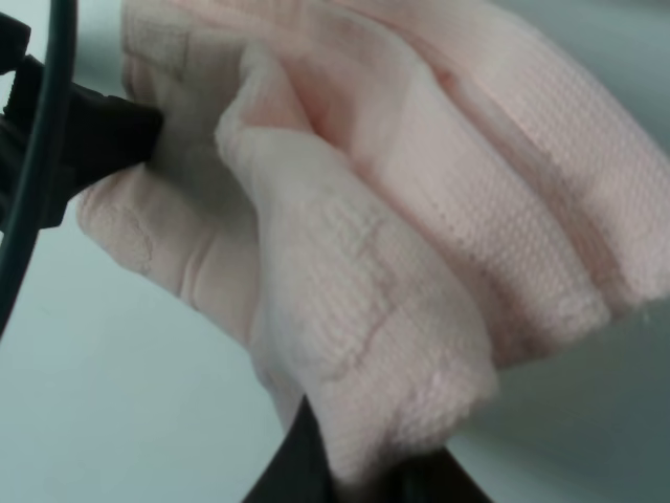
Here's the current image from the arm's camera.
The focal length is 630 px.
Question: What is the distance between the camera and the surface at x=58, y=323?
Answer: approx. 30.3cm

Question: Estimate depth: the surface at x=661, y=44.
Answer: approx. 16.8cm

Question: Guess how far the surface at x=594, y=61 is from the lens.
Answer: approx. 17.7cm

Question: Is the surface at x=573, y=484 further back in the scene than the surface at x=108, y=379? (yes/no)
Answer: no

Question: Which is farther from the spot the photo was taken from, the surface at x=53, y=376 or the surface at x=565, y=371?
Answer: the surface at x=53, y=376

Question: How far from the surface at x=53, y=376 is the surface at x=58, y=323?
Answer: approx. 2.8cm

